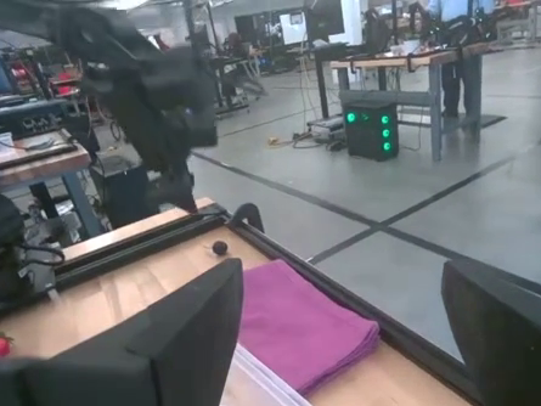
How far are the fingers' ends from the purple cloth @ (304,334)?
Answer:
Approximately 36.1 centimeters
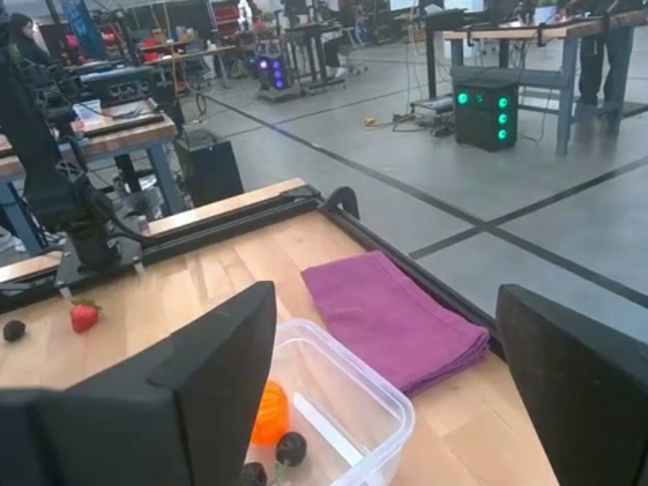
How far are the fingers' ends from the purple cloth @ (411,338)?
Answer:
Approximately 34.8 centimeters
